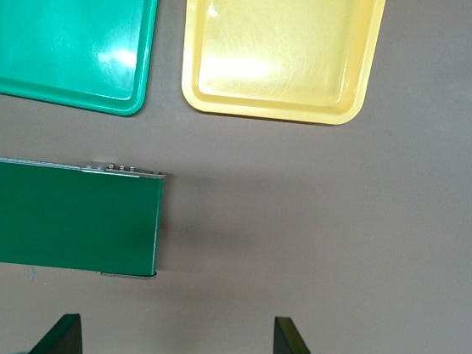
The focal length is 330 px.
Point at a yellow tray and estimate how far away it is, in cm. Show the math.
Pixel: (288, 59)
Opposite edges: (183, 61), (371, 61)
Span in the image = 371 - 183 = 188 px
Physical span ≈ 26.4 cm
Depth = focal length · physical span / span in the image = 330 · 26.4 / 188 = 46.3 cm
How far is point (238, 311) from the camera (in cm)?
59.1
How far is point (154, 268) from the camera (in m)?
0.495
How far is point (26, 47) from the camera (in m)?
0.465
